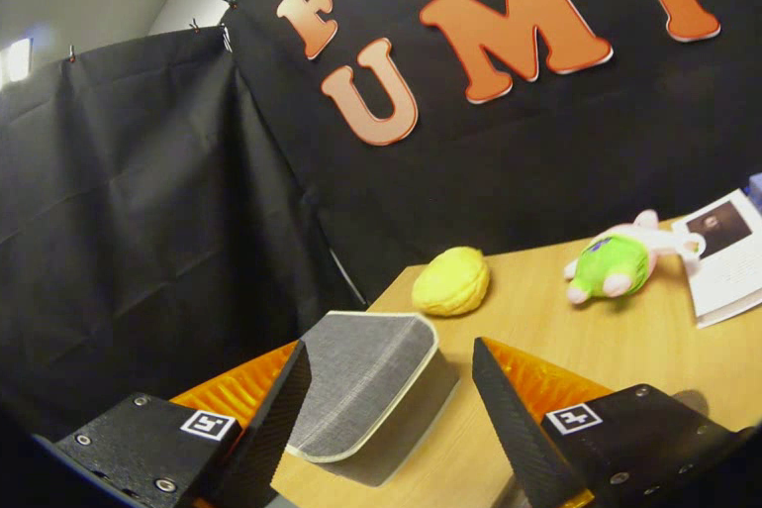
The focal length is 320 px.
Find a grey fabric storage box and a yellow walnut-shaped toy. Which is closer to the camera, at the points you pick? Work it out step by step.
Grey fabric storage box: at (384, 375), depth: about 32.5 cm
Yellow walnut-shaped toy: at (449, 288), depth: about 59.5 cm
Compare the depths: 32.5 < 59.5
Answer: grey fabric storage box
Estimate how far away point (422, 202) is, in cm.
95.7
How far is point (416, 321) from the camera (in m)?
0.394
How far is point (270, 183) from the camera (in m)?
1.089
